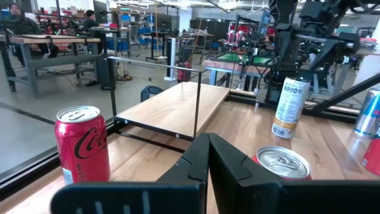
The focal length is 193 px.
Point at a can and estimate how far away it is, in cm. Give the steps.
Location: (289, 107)
Endpoints: (282, 138), (298, 78)
Size in the image = √((298 - 282)² + (138 - 78)²) = 62 px
Actual size ≈ 16.1 cm
Distance = focal length · actual size / size in the image = 193 · 16.1 / 62 = 50.1 cm
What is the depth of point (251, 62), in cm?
183.1
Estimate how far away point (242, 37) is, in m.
2.232
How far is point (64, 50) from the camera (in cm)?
352.6
